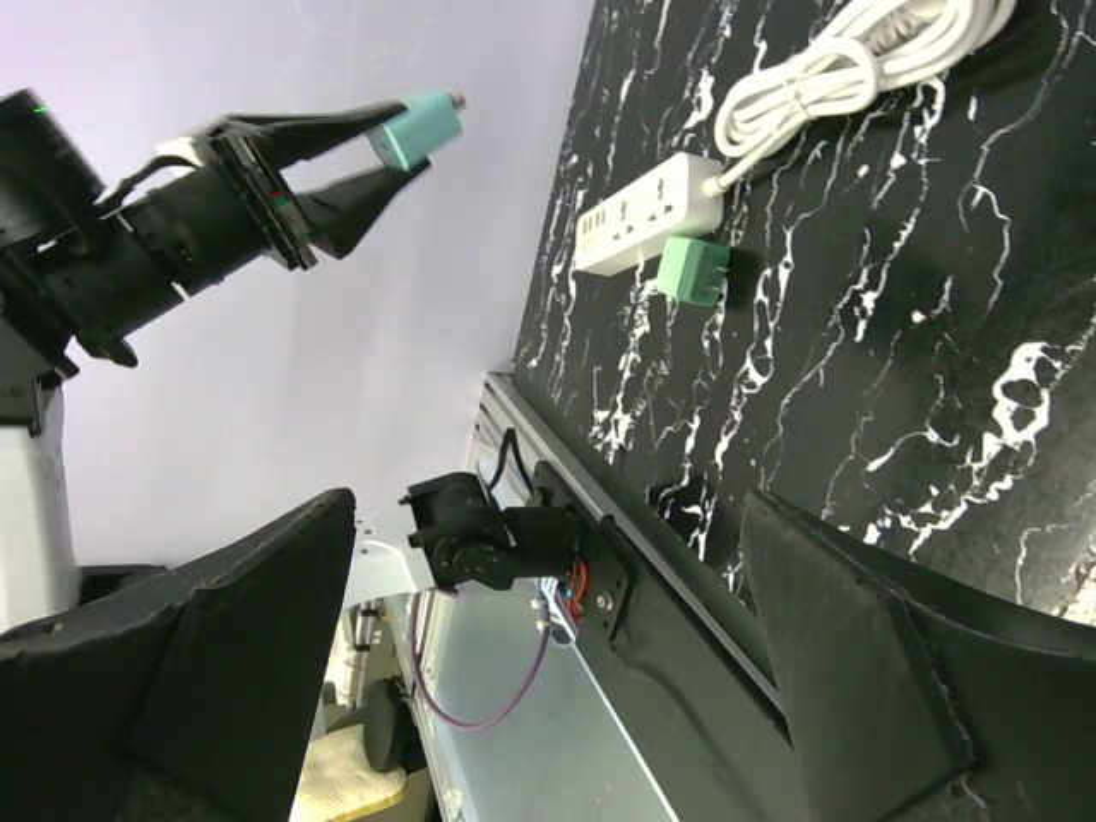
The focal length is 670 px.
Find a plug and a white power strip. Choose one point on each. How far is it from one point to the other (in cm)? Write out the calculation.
Plug: at (416, 132), depth ≈ 37.8 cm
White power strip: at (622, 232), depth ≈ 51.9 cm
Difference across the image ≈ 13.2 cm
Depth difference = 51.9 - 37.8 = 14.1 cm
Total distance = sqrt(difference across the image^2 + depth difference^2) = sqrt(13.2^2 + 14.1^2) = 19.3 cm
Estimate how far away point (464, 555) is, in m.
0.522
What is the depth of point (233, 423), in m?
0.768
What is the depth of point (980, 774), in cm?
6.7
